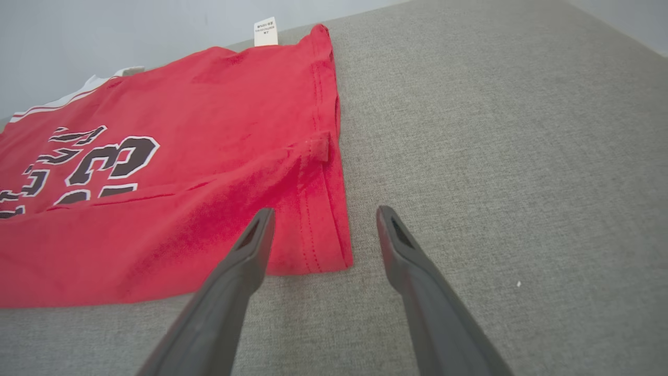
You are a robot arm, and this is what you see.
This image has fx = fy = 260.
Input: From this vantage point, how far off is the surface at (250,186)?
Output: Roughly 5.7 inches.
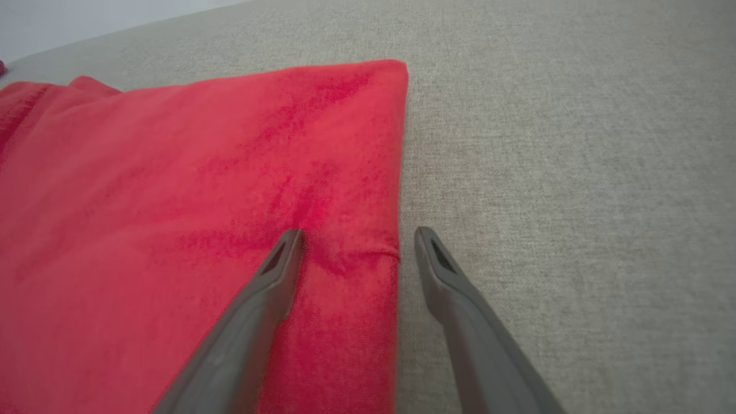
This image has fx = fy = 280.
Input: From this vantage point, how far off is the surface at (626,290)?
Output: Roughly 3.5 inches.
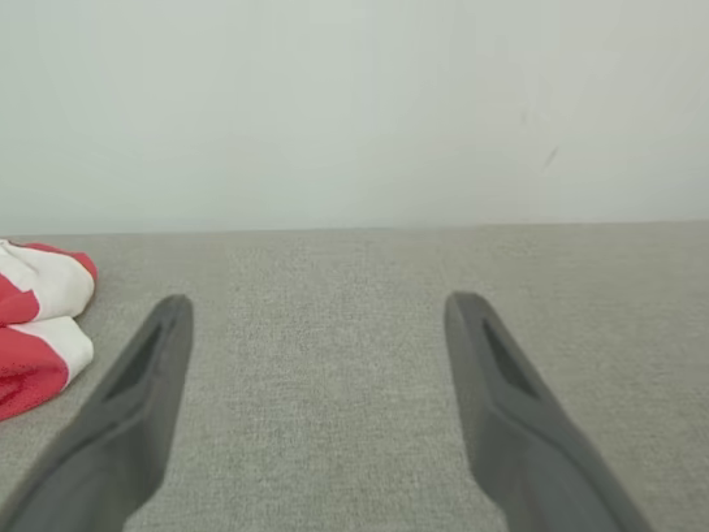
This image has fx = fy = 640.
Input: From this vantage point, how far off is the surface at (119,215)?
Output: Roughly 22.2 inches.
